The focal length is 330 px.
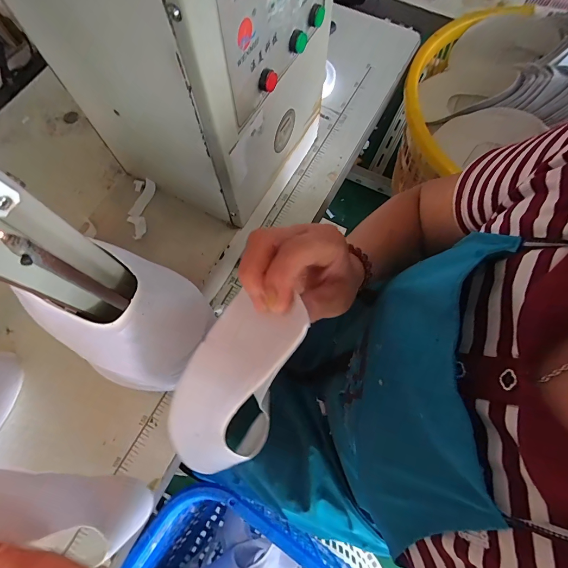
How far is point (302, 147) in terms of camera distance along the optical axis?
46.5cm

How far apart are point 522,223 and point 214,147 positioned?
0.242 metres

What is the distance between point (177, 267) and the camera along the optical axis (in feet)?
1.275

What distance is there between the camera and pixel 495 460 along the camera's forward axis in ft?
0.612

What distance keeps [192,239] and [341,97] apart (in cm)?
35.2

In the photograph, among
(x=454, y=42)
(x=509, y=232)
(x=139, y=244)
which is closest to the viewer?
(x=509, y=232)

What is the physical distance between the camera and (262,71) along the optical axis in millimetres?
275

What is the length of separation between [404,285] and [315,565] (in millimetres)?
424

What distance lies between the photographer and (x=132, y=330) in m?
0.282

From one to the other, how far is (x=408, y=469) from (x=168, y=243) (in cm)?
33.8

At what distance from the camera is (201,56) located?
203 mm

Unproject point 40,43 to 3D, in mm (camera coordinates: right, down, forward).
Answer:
(-202, -200, 270)

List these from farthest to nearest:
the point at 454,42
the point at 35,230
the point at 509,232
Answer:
1. the point at 454,42
2. the point at 509,232
3. the point at 35,230

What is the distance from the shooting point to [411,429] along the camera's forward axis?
9.01 inches

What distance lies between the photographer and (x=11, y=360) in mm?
393

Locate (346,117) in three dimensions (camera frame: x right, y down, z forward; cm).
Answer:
(10.0, -27.0, 52.7)

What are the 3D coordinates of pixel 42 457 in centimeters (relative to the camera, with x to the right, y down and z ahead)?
(-26.1, 18.8, 35.2)

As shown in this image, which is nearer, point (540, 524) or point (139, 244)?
point (540, 524)

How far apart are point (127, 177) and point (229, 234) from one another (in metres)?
0.162

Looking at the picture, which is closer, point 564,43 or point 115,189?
point 115,189

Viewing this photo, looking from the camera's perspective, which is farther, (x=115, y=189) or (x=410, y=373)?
(x=115, y=189)

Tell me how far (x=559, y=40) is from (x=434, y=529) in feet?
2.601

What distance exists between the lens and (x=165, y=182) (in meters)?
0.405
